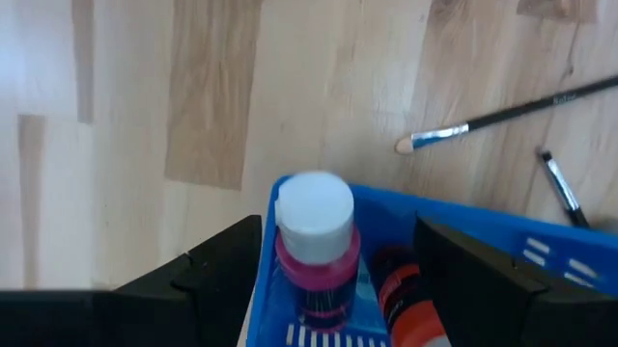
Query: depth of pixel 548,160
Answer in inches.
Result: approx. 6.8 in
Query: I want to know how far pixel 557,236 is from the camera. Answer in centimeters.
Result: approx. 12.4 cm
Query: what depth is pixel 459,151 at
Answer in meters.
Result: approx. 0.175 m
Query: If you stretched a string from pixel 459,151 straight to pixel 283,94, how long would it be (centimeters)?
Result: approx. 10.3 cm
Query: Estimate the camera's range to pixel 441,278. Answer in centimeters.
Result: approx. 8.8 cm
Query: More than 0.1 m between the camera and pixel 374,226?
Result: yes
